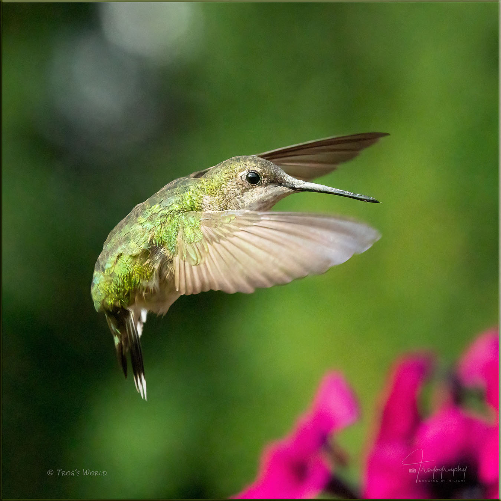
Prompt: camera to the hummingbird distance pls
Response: approximately 14.4 centimeters

